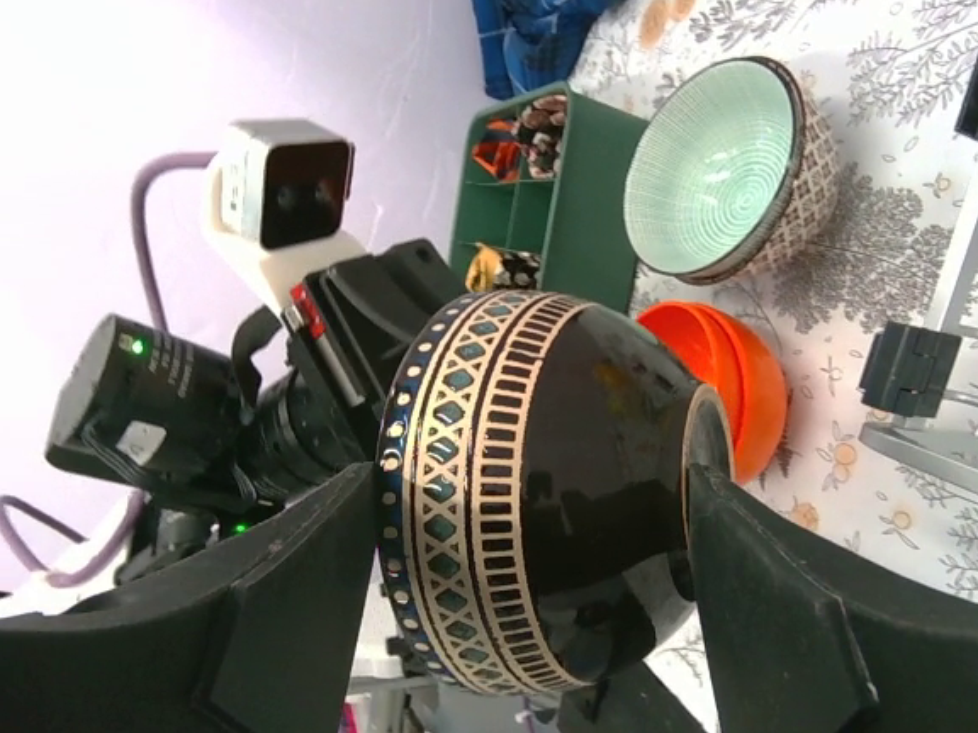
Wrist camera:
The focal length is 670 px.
<question>I'm curious, is the white patterned bowl located at (730,190) wider than 20 cm? Write 1 for yes and 0 for no.</question>
<answer>0</answer>
<question>Relative to the white patterned bowl located at (730,190), is the orange bowl located at (681,326) up or down in the image?</question>
<answer>down</answer>
